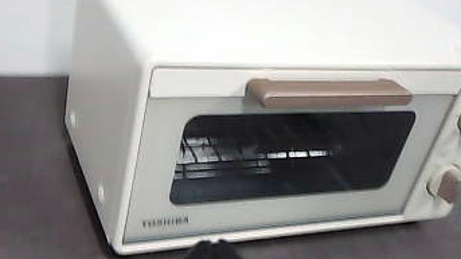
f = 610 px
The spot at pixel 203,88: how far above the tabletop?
181 mm
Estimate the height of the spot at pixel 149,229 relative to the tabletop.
46 mm
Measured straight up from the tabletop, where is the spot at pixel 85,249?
0 mm
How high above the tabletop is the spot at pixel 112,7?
201 mm
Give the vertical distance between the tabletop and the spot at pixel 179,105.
166 mm
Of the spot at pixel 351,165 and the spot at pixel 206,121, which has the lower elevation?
the spot at pixel 351,165
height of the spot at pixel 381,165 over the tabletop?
97 mm
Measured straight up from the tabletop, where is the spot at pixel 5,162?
0 mm
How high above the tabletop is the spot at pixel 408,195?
58 mm
